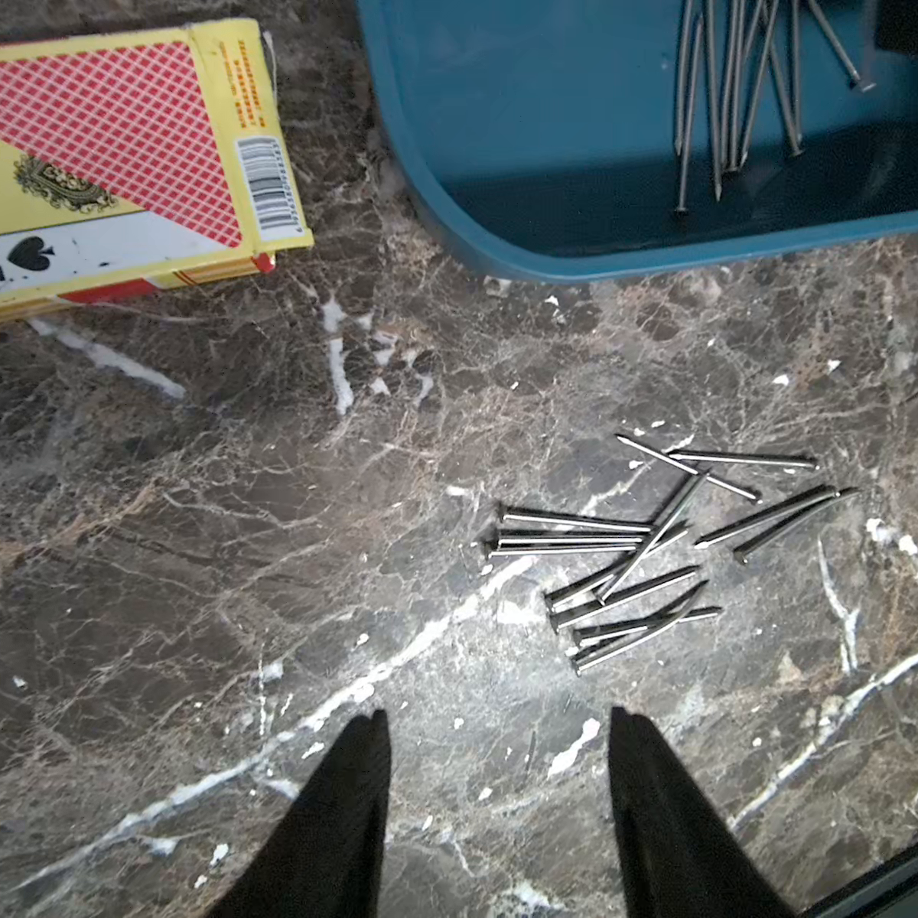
how far forward along the gripper's axis is the box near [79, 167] relative to the finger tips Answer: 10.8 cm.
In order to align with the box, should the arm translate left or right? Answer: Left.
Please tell me if, in the camera image, the end effector must shift up or down to be aimed at the box. Answer: Up.
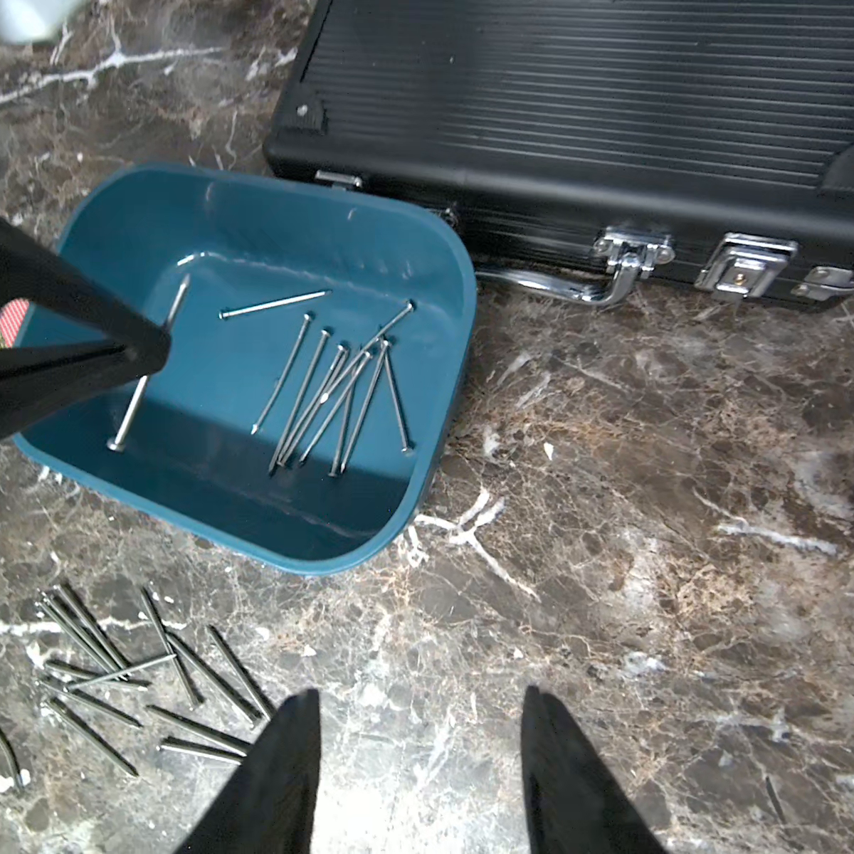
how far forward along the gripper's axis is the shallow teal-blue plastic storage box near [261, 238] relative to the finger tips Answer: 25.3 cm.
In order to align with the shallow teal-blue plastic storage box, should the arm translate left or right? Answer: Left.
Please tell me if, in the camera image, the end effector must shift up or down to be aimed at the shallow teal-blue plastic storage box. Answer: Up.
